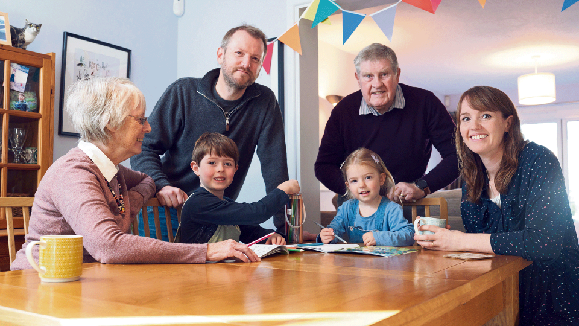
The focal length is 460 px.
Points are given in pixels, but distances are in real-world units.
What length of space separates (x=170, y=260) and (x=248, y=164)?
1050mm

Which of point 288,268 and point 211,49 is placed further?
point 211,49

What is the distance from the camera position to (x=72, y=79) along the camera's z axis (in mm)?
2777

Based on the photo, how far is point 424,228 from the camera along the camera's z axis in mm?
1452

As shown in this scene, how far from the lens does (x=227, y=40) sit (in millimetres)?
1991

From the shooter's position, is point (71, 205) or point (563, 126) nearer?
point (71, 205)

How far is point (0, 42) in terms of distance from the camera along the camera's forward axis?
2400mm

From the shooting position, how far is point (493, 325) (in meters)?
1.13

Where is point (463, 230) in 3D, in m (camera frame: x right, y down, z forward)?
(1.45, 0.56, 3.79)

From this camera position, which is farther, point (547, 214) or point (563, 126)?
point (563, 126)

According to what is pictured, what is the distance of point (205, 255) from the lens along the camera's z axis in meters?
1.13

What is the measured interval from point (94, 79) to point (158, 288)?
81cm

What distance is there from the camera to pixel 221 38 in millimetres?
3057

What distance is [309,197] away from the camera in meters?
2.79

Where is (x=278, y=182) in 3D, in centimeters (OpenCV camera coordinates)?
(-5, 9, 199)

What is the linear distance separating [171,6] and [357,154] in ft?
6.93

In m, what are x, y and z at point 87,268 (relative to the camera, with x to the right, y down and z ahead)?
(-0.46, 0.24, 1.03)

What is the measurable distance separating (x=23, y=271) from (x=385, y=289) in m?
0.78

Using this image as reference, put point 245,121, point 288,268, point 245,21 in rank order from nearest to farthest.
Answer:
point 288,268, point 245,121, point 245,21

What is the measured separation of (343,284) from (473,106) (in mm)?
971

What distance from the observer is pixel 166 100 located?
6.56ft

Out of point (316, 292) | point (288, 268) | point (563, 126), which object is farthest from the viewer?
point (563, 126)

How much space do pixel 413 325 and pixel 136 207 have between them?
1030mm
